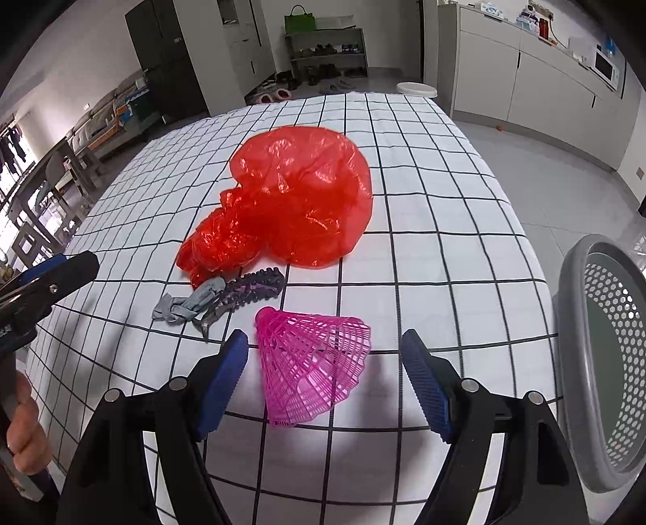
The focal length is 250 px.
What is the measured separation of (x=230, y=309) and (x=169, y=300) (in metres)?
0.051

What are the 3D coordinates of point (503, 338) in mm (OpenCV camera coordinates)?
(117, 41, 128)

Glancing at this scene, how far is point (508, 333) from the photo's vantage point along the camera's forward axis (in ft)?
0.422

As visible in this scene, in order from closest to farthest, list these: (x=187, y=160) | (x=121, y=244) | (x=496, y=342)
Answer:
1. (x=496, y=342)
2. (x=121, y=244)
3. (x=187, y=160)

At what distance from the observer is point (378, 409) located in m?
0.122

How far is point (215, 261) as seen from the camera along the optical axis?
156 millimetres

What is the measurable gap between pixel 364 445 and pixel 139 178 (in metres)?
0.512

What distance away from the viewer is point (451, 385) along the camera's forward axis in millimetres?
71

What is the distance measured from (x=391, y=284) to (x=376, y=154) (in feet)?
0.554

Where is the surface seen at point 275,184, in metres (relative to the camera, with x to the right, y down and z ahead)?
(-0.028, -0.053, 0.135)

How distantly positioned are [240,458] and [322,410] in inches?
2.39

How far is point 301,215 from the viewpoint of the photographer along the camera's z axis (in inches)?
5.79

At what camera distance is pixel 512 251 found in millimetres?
161

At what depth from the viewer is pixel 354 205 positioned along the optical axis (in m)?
0.144

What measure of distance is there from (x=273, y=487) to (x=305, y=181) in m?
0.180

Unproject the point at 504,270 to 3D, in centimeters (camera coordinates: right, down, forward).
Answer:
(13.8, -0.4, 15.4)

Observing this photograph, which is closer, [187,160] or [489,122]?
[187,160]

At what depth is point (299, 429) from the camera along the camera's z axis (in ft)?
0.398

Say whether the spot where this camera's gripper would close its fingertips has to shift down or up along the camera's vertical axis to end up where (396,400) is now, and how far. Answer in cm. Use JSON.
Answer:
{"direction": "down", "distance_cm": 3.3}

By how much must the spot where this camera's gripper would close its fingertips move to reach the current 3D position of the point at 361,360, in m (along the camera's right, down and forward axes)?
(0.021, 0.013, 0.010)

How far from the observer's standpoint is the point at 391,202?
0.677ft

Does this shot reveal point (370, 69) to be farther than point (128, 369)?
Yes

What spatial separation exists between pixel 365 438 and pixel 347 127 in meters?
0.350

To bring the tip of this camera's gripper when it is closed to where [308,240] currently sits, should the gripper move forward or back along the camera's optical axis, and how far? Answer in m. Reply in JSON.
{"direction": "forward", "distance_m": 0.029}

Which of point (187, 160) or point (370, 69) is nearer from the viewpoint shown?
point (187, 160)

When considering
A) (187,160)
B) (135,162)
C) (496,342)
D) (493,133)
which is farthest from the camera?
(493,133)

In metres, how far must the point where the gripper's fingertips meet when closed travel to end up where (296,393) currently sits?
0.036
